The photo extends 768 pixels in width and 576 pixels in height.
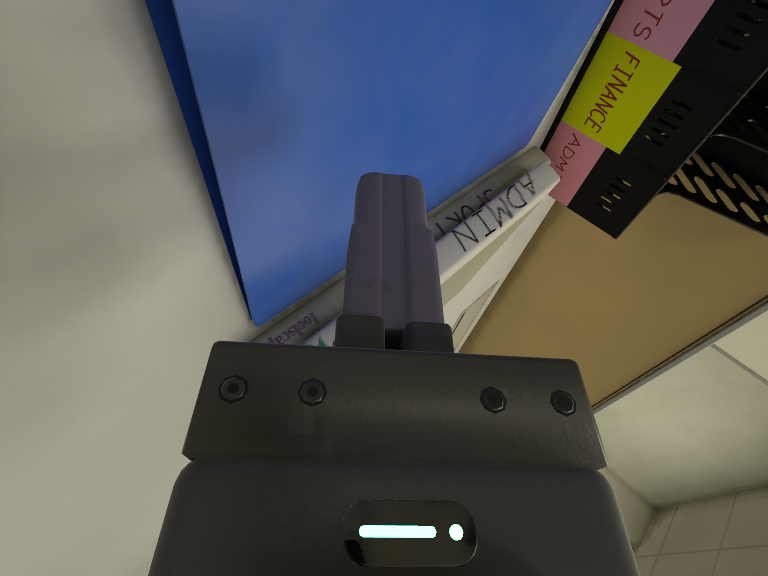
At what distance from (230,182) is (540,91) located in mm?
266

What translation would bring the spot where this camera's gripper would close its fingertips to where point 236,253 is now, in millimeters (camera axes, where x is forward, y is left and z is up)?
(46, 66, -15)

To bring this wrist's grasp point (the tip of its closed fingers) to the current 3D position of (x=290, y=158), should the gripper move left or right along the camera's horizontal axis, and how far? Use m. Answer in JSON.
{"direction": "left", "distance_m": 0.038}

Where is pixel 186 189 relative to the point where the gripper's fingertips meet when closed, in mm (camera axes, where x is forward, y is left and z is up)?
(19, 75, 6)

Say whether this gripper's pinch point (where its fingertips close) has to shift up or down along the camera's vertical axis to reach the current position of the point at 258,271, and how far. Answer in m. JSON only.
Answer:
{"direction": "down", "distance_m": 0.022}

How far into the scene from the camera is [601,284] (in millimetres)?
754

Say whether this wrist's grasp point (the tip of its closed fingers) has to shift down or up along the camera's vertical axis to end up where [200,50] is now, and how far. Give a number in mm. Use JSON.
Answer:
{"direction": "up", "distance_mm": 31}

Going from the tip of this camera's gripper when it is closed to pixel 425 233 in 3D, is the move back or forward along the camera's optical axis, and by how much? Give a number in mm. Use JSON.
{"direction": "back", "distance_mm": 21}

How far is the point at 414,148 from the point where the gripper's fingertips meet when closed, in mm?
108

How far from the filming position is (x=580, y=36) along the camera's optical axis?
0.927ft

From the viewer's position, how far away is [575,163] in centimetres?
41.0

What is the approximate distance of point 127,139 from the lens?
11.9 centimetres

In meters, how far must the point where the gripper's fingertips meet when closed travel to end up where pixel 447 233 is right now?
0.189

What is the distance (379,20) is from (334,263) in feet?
0.470

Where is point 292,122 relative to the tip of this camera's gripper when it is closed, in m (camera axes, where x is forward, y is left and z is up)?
(0.015, 0.035, 0.029)

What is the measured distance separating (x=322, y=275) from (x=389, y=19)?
149 mm

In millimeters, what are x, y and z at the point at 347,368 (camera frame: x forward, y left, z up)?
(69, 6, -14)

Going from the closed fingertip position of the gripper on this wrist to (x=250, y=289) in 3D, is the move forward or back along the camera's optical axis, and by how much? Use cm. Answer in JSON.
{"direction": "forward", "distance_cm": 7.5}

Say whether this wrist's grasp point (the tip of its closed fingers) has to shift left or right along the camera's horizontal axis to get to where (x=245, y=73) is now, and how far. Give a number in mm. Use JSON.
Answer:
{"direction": "left", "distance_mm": 42}

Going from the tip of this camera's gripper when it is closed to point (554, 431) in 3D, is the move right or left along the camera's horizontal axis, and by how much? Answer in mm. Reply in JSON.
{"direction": "right", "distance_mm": 28}
